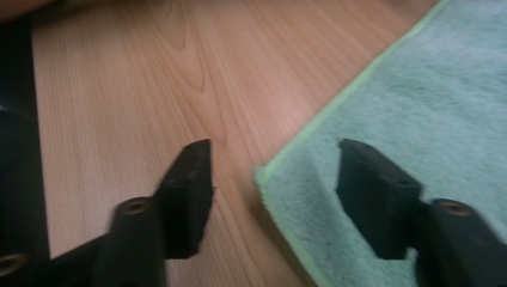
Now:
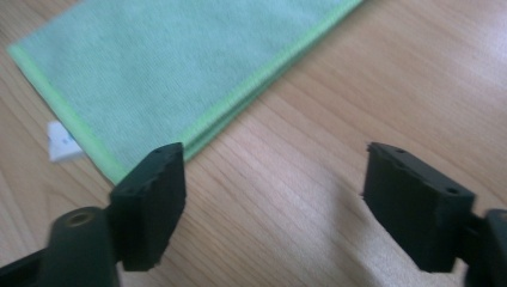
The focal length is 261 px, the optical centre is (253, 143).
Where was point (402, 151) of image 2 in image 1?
on the gripper
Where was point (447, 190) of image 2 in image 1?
on the gripper
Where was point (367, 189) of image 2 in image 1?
on the gripper
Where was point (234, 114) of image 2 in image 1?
out of view
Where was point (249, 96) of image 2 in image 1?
out of view
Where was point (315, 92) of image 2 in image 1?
out of view
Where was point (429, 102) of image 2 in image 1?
out of view
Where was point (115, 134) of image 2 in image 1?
out of view
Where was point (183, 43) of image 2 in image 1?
out of view
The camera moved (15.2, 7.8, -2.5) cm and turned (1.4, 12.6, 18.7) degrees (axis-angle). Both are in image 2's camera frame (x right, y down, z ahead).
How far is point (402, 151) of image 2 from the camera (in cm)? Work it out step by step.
Same point in image 1: it moves with the camera, so can't triangulate
Depth ≈ 8.4 cm
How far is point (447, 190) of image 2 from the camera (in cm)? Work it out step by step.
Same point in image 1: it moves with the camera, so can't triangulate
Depth ≈ 6.3 cm
